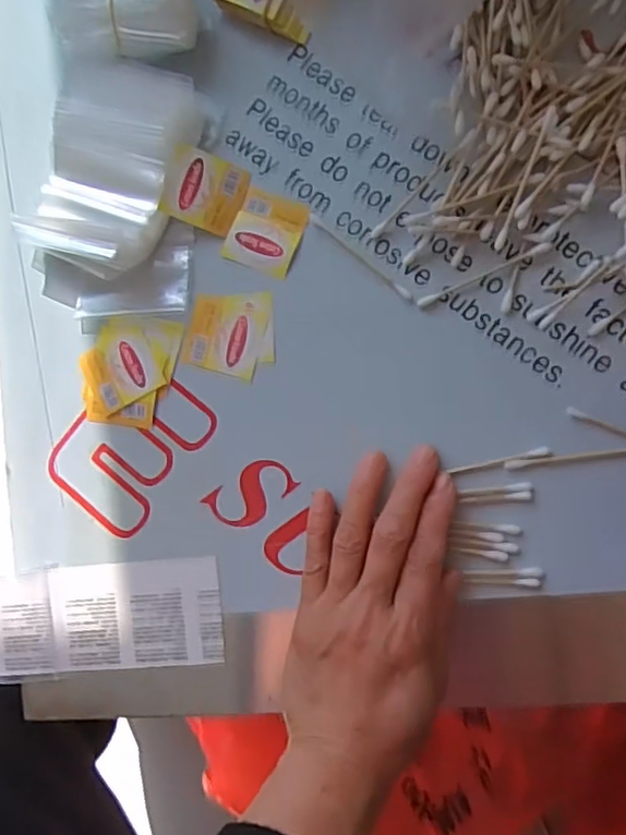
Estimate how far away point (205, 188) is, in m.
0.365
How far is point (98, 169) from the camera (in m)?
0.352
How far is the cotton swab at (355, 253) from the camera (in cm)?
35.7
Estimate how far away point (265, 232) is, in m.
0.365
